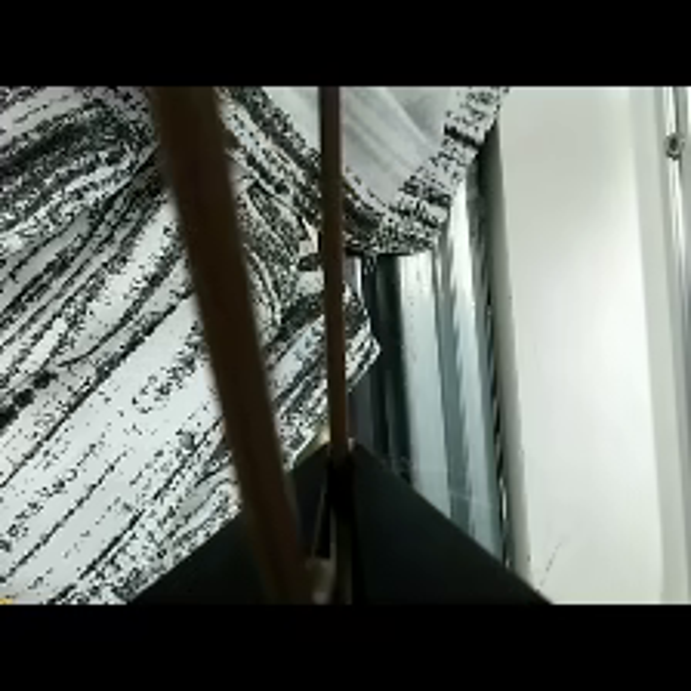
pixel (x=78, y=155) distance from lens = 7.8 inches
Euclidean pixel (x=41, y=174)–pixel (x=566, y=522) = 9.3 inches
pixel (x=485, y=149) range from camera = 11.5 inches
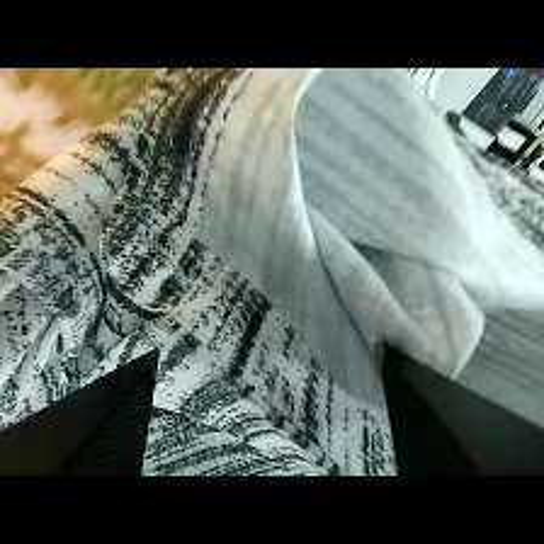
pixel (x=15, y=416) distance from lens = 5.2 inches
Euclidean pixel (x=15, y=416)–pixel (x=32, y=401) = 0.3 inches
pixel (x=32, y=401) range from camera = 5.5 inches
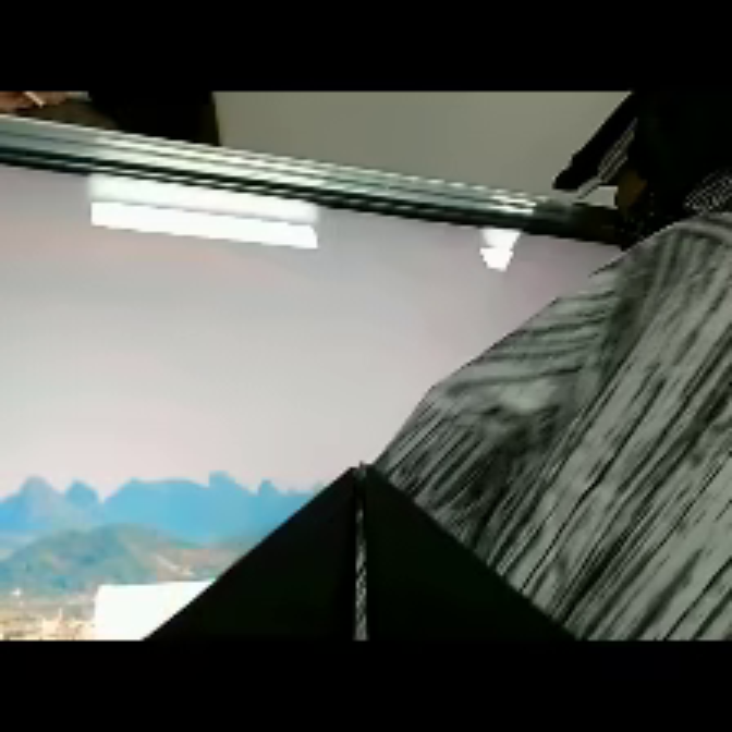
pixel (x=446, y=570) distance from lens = 4.7 inches
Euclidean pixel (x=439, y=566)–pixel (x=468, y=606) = 0.5 inches
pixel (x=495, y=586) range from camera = 4.5 inches
